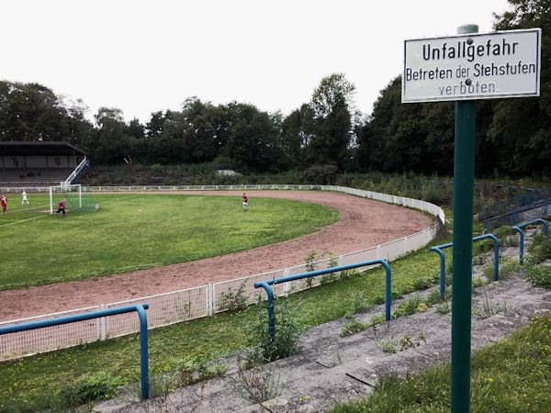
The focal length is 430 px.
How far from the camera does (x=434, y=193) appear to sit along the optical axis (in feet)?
127

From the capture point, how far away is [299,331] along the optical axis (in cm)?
625

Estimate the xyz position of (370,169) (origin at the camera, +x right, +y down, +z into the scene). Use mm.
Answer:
(17466, -6835, 78938)

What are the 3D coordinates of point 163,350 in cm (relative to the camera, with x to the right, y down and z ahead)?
(-233, 298, 890)

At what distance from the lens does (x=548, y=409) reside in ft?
12.8

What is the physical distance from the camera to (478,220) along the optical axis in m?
24.8

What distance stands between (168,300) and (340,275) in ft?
19.5

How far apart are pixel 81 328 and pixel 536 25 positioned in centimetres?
4046

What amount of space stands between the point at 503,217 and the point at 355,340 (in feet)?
59.5

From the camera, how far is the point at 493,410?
154 inches

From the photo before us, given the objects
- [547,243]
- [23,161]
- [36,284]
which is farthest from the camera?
[23,161]

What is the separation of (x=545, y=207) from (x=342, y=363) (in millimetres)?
20890

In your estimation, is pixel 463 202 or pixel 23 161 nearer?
pixel 463 202

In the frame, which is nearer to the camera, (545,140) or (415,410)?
(415,410)

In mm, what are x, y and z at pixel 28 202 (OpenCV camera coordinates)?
(-25597, -429, 44594)

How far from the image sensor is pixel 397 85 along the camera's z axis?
73.5m

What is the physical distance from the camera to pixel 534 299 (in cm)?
793

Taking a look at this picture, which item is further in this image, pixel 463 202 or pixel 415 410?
pixel 415 410

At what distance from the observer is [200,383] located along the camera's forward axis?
206 inches

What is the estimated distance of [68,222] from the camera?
98.4 ft

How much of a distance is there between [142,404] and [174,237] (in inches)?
787

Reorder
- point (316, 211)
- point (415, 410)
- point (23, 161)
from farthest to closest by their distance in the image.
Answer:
point (23, 161), point (316, 211), point (415, 410)

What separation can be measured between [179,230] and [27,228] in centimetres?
982
